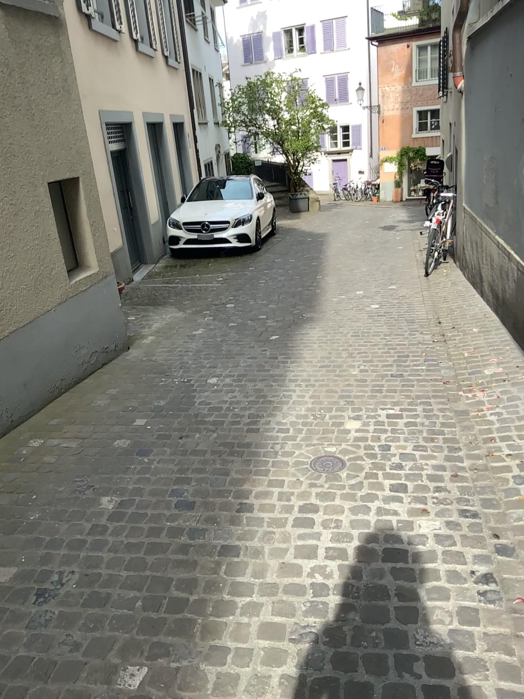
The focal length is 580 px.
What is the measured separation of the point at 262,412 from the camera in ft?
11.9

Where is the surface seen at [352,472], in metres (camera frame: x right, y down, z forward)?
(0.45, 0.64, 2.87)

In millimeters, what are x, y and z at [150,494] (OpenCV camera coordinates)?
(-531, 731, 2789)

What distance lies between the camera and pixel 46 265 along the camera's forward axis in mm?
4090

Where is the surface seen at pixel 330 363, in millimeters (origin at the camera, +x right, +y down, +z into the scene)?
(523, 161, 4375)

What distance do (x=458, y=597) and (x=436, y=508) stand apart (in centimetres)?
54

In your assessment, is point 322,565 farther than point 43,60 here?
No

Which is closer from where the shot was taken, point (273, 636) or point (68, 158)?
point (273, 636)

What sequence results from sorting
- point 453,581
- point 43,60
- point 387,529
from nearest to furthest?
point 453,581, point 387,529, point 43,60

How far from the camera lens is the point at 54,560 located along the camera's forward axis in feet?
7.74

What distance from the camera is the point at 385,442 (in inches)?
123

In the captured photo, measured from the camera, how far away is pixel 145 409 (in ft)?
12.4

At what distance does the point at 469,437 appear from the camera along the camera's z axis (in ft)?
10.2

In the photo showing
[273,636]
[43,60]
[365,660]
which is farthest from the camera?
[43,60]

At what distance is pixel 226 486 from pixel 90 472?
0.75 m

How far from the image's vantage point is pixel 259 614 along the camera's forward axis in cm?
202

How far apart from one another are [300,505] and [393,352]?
6.99 ft

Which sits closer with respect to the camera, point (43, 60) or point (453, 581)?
point (453, 581)

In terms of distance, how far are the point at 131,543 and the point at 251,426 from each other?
1.19m

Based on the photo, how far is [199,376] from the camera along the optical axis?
4.31 metres

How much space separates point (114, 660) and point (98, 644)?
0.33ft

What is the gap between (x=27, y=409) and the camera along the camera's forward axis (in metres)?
3.88

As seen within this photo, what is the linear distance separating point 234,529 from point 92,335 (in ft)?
9.05
